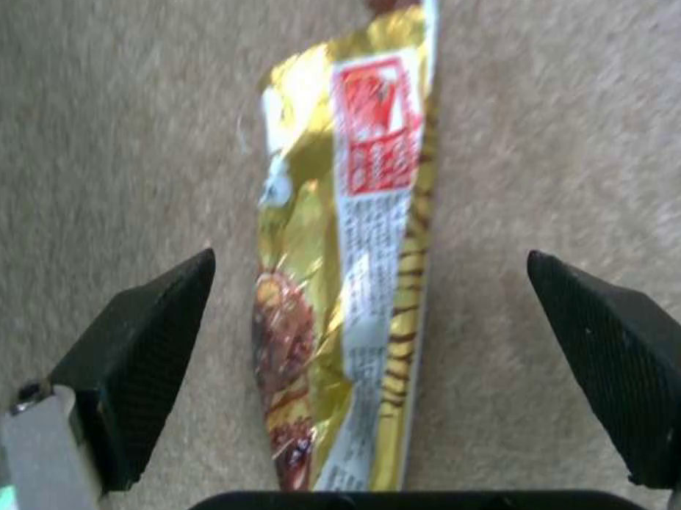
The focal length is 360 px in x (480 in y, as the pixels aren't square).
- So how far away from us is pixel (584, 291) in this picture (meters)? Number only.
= 0.093
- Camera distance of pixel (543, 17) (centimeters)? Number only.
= 16.9
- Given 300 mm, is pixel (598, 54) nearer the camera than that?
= Yep
